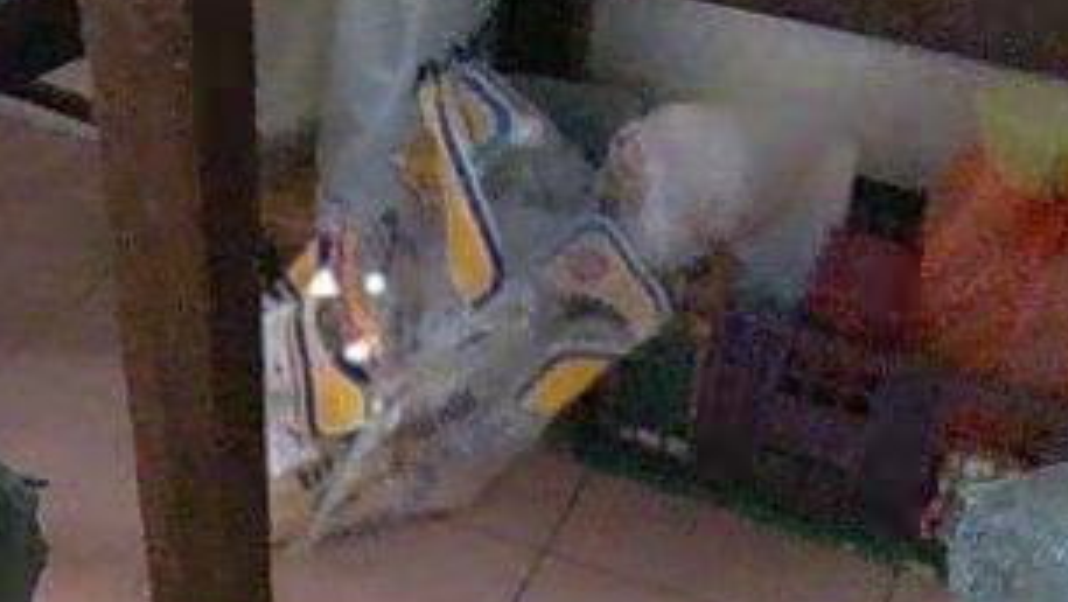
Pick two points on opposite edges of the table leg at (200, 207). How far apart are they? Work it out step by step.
Real size ≈ 7.6 cm
Endpoints: (112, 216), (255, 202)
Size in pixels = sqrt((255 - 112)^2 + (216 - 202)^2) = 144 px
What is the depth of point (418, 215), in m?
1.049
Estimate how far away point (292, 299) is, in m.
1.181
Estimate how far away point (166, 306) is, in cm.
76.9
